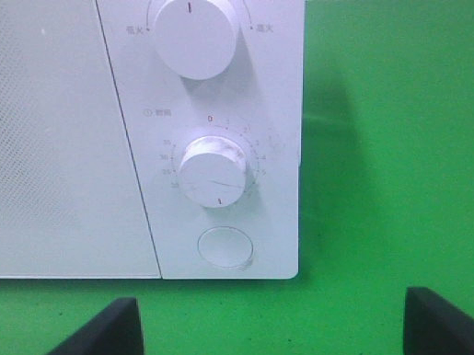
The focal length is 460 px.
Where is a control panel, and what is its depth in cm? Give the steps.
Location: (279, 208)
Opposite edges: (129, 139), (300, 139)
Apparent size = 300 - 129 = 171 px
True size ≈ 9.3 cm
Depth = focal length · true size / apparent size = 460 · 9.3 / 171 = 25.0 cm
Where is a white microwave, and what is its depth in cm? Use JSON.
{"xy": [54, 139], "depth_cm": 25.3}
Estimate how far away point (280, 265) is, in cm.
30.3
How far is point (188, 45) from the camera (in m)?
0.203
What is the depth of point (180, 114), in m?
0.240
